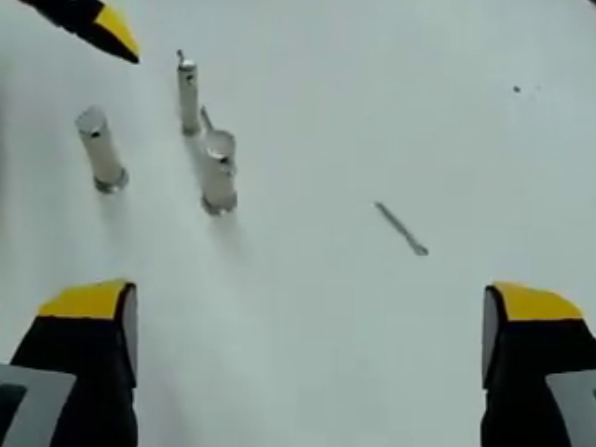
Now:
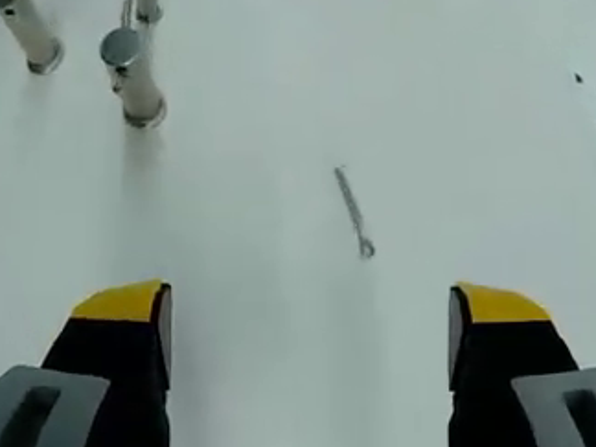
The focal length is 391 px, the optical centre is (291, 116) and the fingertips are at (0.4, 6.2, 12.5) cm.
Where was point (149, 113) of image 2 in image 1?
[231, 200]
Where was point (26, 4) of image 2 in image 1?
[106, 127]
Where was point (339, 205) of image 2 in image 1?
[388, 228]
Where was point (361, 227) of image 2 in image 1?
[412, 238]
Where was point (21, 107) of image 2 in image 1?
[102, 223]
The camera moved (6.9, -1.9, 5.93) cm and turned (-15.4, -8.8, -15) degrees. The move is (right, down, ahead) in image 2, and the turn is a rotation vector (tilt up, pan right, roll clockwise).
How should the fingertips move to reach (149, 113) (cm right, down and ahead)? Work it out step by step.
Match in image 1: (231, 200)
Lens distortion: small
Without the rotation = (231, 200) rotated by (15.4, 8.8, 15) degrees = (286, 84)
Disparity in x = 286 − 149 = 137 px
Pixels from centre = 286 − 291 = -5 px
Depth = (focal length × move right − pixels from centre × move ahead) ÷ disparity = (391 × 6.9 − (-5) × 5.93) ÷ 137 = (2697.9 − (-29.65)) ÷ 137 = 2727.55 ÷ 137 = 19.9 cm
Right of the camera ≈ -7.6 cm
Down from the camera ≈ -0.2 cm
Offset = (right, down, depth) − fingertips = (-7.6, -0.2, 19.9) − (0.4, 6.2, 12.5) = (-8.0, -6.4, 7.4) cm
Would closing now pinch that exact spot? no
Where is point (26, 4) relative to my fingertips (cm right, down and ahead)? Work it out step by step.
Match in image 1: (106, 127)
Lens distortion: too large to triangulate
Depth ≈ 16.2 cm
Right of the camera ≈ -13.7 cm
Down from the camera ≈ -5.8 cm
Offset = (right, down, depth) − fingertips = (-13.7, -5.8, 16.2) − (0.4, 6.2, 12.5) = (-14.1, -12.0, 3.7) cm
Would closing now pinch that exact spot? no
